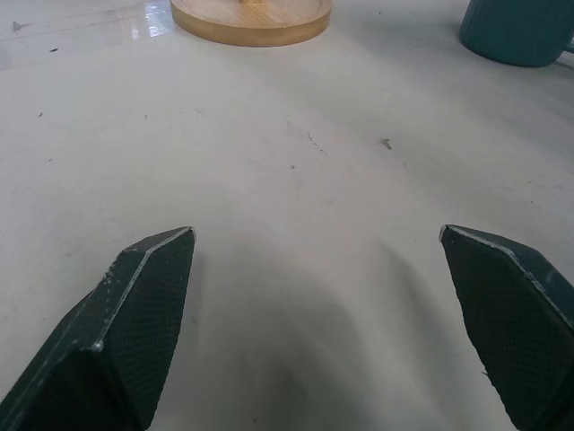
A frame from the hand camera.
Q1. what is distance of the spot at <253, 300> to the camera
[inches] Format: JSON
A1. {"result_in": 4.6}

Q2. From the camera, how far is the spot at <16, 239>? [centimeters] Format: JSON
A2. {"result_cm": 12.7}

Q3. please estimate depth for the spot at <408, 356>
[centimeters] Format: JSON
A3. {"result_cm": 10.8}

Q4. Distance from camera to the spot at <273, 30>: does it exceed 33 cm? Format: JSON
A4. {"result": false}

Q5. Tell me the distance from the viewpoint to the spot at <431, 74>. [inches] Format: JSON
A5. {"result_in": 9.3}

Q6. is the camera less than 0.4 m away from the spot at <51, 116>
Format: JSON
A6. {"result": true}

